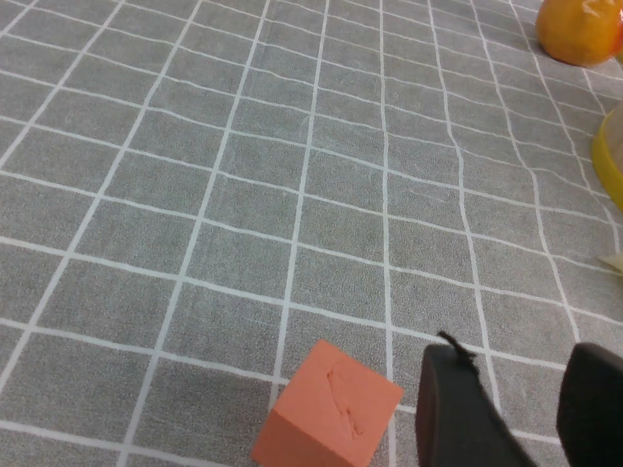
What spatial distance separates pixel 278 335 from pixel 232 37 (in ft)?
0.848

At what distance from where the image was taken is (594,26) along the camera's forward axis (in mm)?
503

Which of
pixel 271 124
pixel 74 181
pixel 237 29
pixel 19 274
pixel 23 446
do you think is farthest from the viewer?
pixel 237 29

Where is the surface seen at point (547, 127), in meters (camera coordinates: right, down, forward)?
(0.176, -0.079, 0.449)

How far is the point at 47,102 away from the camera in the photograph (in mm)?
313

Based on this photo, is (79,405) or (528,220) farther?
(528,220)

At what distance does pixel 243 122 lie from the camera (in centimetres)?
35.2

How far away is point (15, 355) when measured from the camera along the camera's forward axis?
206 mm

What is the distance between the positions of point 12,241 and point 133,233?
4.9cm

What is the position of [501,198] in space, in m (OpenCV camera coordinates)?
(0.118, -0.022, 0.373)

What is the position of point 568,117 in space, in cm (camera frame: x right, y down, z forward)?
(20.0, -9.1, 46.9)

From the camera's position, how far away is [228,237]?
11.06 inches

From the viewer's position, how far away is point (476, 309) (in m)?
0.301

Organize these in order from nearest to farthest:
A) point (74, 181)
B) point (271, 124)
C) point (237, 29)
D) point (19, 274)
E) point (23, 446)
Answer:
point (23, 446)
point (19, 274)
point (74, 181)
point (271, 124)
point (237, 29)

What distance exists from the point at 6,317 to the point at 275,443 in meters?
0.111

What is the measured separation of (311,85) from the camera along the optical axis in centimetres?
40.7

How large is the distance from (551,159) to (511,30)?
0.211m

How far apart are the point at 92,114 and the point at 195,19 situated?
0.492ft

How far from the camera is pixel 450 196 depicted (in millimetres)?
359

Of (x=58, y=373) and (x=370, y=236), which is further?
(x=370, y=236)

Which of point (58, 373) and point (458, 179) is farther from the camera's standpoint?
point (458, 179)

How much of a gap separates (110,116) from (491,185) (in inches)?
9.27

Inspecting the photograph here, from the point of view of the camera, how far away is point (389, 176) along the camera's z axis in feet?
1.167
